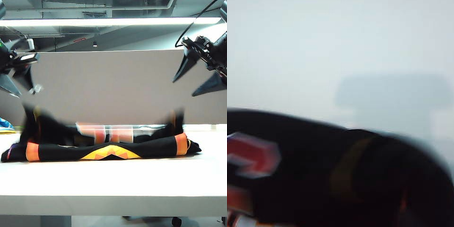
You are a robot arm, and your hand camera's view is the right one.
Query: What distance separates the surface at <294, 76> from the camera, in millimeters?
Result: 316 millimeters
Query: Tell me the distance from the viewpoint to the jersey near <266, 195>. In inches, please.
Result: 10.2 inches
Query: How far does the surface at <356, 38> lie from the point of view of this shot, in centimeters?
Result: 29.2 centimeters
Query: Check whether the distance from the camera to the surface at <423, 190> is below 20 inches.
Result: yes
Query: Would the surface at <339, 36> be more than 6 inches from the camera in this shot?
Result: yes
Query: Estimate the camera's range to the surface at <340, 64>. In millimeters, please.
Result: 294 millimeters
